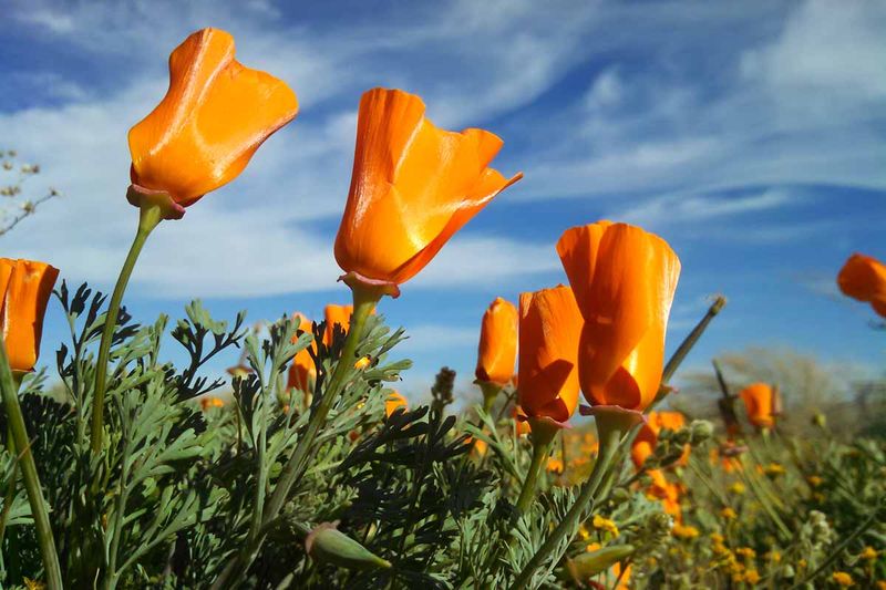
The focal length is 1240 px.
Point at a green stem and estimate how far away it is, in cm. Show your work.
Position in the image: (306, 437)
Endpoints: (228, 586), (377, 293)
Span in the image = sqrt((377 - 228)^2 + (586 - 293)^2) = 329 px
Actual span ≈ 7.4 cm
Depth = focal length * actual span / span in the image = 1240 * 7.4 / 329 = 27.9 cm
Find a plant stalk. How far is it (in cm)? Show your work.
Position in the image: (112, 314)
Endpoints: (92, 449), (147, 204)
Span in the image = sqrt((147 - 92)^2 + (449 - 204)^2) = 251 px
Actual span ≈ 5.9 cm
Depth = focal length * actual span / span in the image = 1240 * 5.9 / 251 = 29.1 cm
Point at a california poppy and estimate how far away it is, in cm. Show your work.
Position in the image: (409, 188)
Endpoints: (369, 281), (435, 126)
Span in the image = sqrt((435 - 369)^2 + (281 - 126)^2) = 168 px
Actual span ≈ 4.0 cm
Depth = focal length * actual span / span in the image = 1240 * 4.0 / 168 = 29.5 cm
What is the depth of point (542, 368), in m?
0.33
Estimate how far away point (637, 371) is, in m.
0.30
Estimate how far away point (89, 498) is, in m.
0.31
